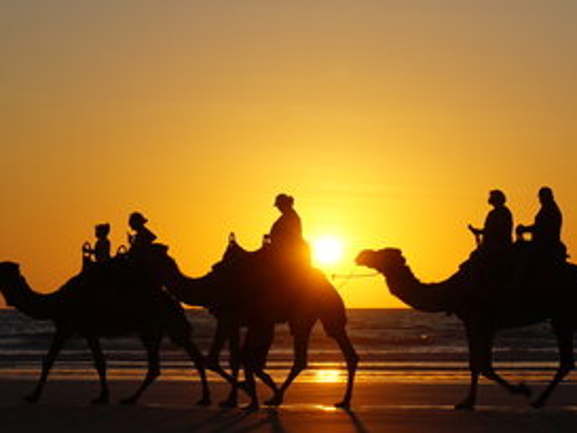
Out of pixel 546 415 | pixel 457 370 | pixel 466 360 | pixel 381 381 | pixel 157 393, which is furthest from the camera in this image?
pixel 466 360

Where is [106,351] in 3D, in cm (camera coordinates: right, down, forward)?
(-601, 447, 6217)

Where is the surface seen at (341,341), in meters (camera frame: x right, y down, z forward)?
(0.66, 1.57, 23.50)

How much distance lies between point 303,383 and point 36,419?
41.7 ft

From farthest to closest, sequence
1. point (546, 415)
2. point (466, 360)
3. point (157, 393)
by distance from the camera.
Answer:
point (466, 360) → point (157, 393) → point (546, 415)

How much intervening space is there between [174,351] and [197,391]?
2219 centimetres

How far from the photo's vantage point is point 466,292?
2326 centimetres

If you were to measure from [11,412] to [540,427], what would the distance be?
260 inches

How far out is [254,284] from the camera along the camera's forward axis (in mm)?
23240

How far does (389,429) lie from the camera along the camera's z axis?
19357 millimetres

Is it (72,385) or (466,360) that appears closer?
(72,385)

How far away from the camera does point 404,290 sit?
24.0 meters

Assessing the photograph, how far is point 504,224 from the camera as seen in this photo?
22.9m

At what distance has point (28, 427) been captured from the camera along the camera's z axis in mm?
19737

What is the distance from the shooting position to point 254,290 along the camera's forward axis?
76.3ft

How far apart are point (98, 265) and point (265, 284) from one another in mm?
2779

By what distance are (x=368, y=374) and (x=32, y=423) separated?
1822 centimetres

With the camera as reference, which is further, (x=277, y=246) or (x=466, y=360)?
(x=466, y=360)

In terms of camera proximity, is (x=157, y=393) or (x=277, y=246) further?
(x=157, y=393)

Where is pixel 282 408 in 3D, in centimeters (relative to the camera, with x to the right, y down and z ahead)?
(-8, 248, 2412)

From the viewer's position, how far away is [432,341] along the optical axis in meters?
77.8

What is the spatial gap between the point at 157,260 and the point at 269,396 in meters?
4.04

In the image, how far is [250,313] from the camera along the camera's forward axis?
2334 centimetres
